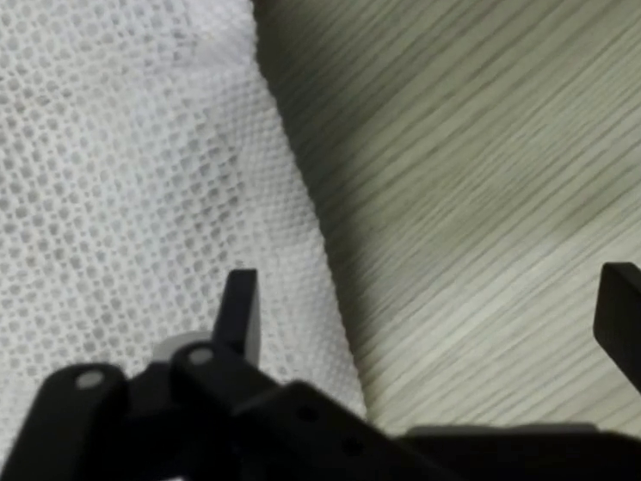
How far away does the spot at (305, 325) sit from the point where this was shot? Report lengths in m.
Close to 0.201 m.
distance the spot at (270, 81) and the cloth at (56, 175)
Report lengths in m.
Best guess: 0.077 m.
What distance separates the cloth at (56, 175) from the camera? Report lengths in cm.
About 20.2 cm.
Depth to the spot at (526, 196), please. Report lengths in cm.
Close to 20.4 cm.
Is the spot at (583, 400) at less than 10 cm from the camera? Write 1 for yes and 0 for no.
0
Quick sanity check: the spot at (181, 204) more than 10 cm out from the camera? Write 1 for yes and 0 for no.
1
